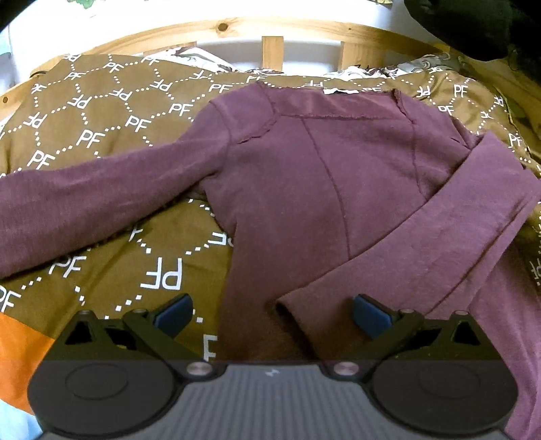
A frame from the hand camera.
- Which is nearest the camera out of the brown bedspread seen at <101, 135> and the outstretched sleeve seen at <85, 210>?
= outstretched sleeve
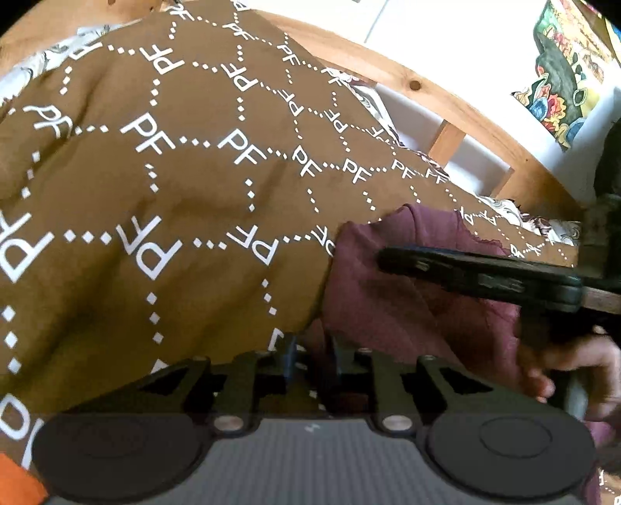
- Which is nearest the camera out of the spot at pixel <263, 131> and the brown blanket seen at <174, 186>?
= brown blanket seen at <174, 186>
